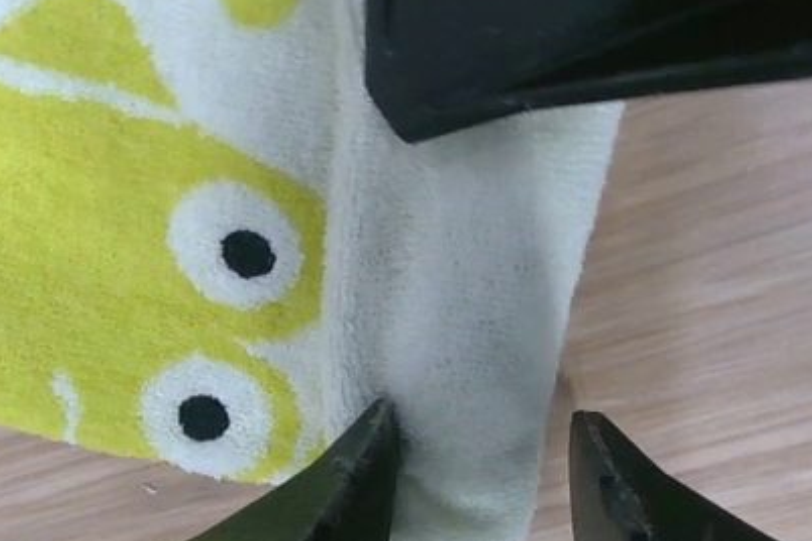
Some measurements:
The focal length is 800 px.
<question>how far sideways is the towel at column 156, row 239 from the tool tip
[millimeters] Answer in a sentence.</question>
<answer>I need to move sideways to line up with the towel at column 156, row 239, and the move is 60 millimeters left.</answer>
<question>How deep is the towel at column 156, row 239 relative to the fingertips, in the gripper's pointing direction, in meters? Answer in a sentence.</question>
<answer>In the pointing direction, the distance still to close between the jaws and the towel at column 156, row 239 is 0.024 meters.</answer>
